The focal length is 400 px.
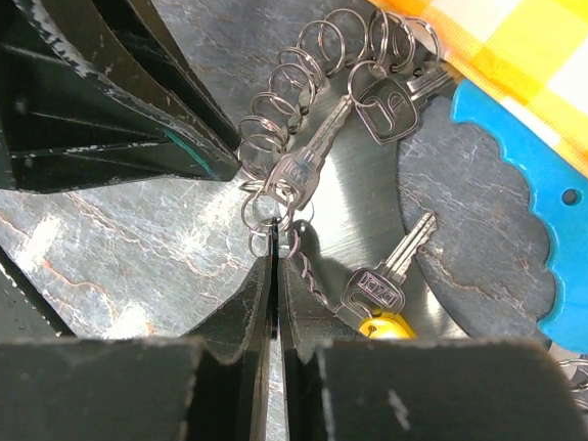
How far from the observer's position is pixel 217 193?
191 mm

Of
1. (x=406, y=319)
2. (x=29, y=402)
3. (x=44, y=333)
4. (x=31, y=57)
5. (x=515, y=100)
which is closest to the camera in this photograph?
(x=29, y=402)

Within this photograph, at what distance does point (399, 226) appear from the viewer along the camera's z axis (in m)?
0.17

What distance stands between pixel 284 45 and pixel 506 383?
0.560ft

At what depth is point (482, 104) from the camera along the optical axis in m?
0.15

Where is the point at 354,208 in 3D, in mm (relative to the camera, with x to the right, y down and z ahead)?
(26, -5, 174)

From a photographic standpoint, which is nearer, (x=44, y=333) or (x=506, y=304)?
(x=506, y=304)

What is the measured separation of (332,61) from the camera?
0.17 metres

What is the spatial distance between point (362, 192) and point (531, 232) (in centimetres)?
6.7

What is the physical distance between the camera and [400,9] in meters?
0.15

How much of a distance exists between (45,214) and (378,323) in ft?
0.61

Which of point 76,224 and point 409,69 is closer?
point 409,69

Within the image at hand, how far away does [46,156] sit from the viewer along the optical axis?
13.1 centimetres

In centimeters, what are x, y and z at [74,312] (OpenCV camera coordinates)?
(-12.3, 5.1, 21.9)

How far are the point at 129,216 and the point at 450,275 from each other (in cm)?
15.6

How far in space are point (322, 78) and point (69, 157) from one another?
0.11m

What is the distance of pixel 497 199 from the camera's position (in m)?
0.16

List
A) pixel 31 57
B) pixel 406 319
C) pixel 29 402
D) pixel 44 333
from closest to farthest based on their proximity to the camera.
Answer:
pixel 29 402
pixel 31 57
pixel 406 319
pixel 44 333

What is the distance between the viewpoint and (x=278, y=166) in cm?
17.5

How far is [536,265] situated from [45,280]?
246mm

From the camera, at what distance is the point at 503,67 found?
5.82 inches

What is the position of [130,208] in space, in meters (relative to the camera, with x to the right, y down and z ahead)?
(-0.085, -0.006, 0.204)

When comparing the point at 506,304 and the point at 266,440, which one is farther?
the point at 266,440
